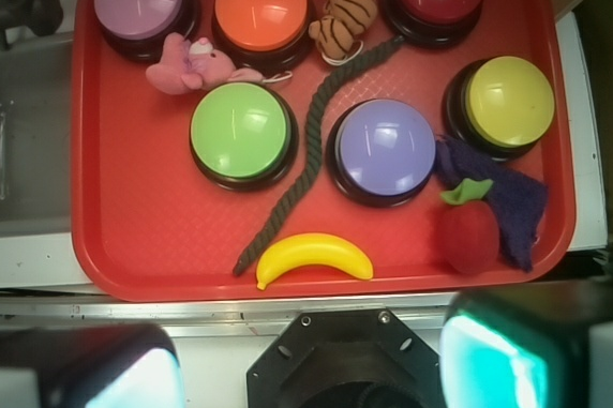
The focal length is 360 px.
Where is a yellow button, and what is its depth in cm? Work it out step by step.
Position in the image: (509, 95)
Opposite edges: (510, 57), (510, 147)
Size in the image = 147 - 57 = 90 px
True size ≈ 6.9 cm
Distance from the camera = focal length * true size / size in the image = 360 * 6.9 / 90 = 27.6 cm
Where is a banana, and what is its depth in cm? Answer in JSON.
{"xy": [299, 251], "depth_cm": 26.4}
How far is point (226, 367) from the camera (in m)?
0.274
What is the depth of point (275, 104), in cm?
25.6
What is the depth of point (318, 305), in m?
0.270
